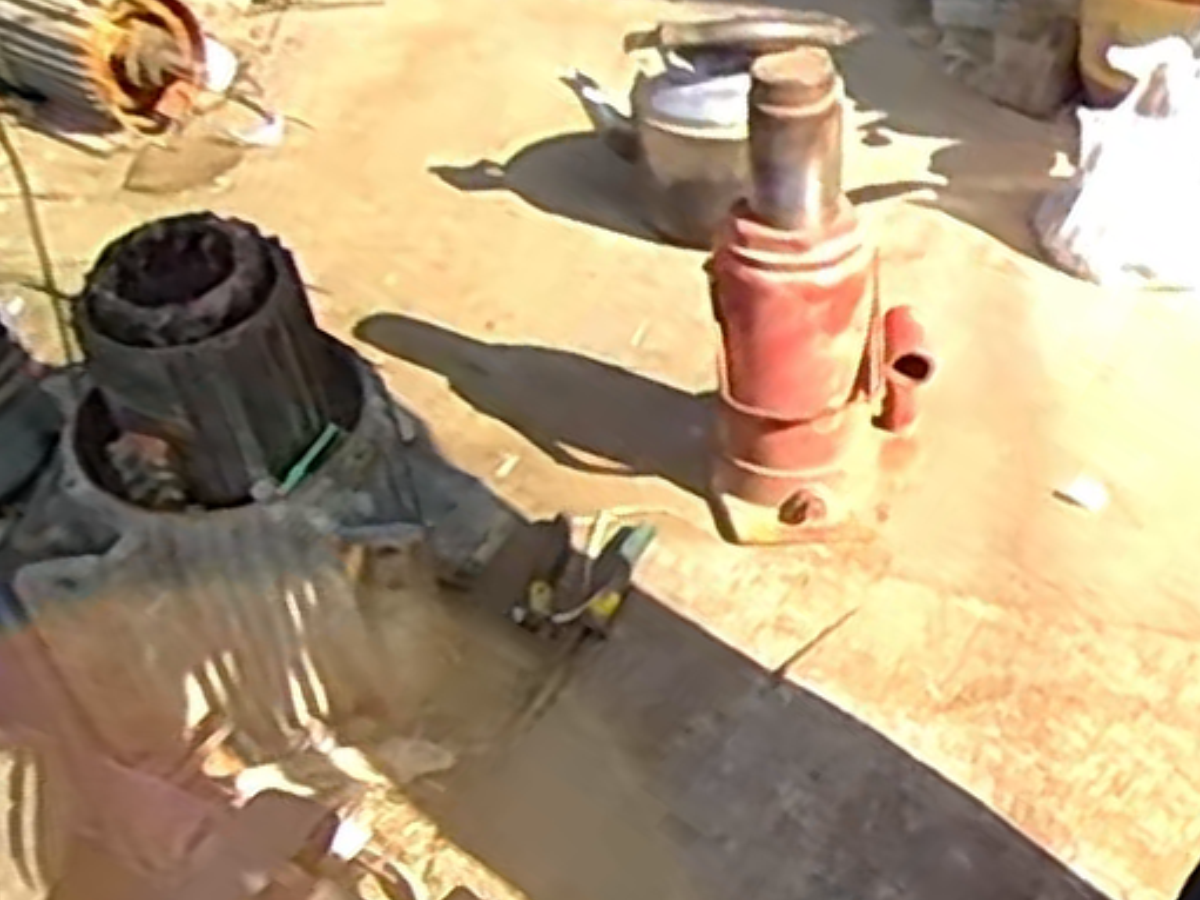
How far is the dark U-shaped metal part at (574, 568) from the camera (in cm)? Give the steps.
Edge pixels: (612, 513), (552, 635)
Physical span ≈ 10.5 cm
Span in the image = √((612 - 552)² + (635 - 513)²) = 136 px
Focal length ≈ 1490 px
Distance = focal length · physical span / span in the image = 1490 · 10.5 / 136 = 115.0 cm
